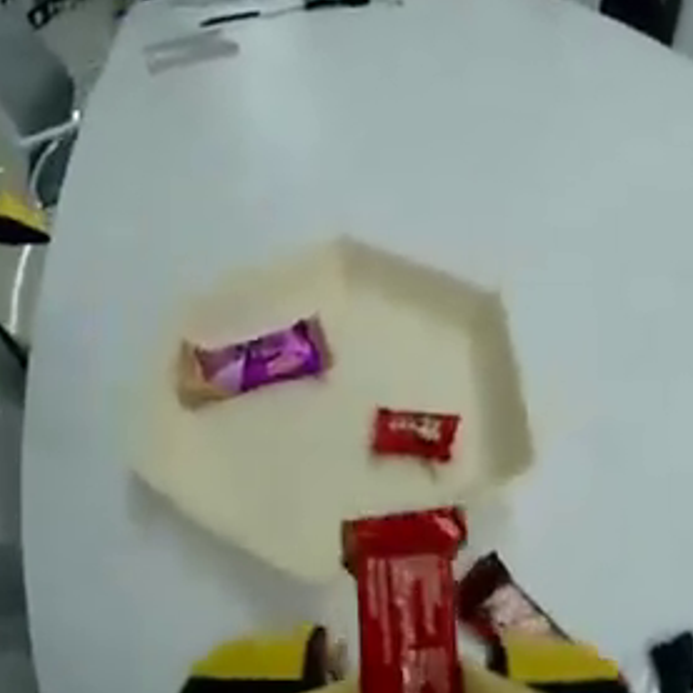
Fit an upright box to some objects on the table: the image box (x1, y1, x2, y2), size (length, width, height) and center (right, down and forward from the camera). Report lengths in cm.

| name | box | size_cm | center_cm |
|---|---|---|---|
| dark red snack packet | [370, 408, 460, 463] | [4.2, 2.1, 2.0] | [3.5, 4.8, 26.7] |

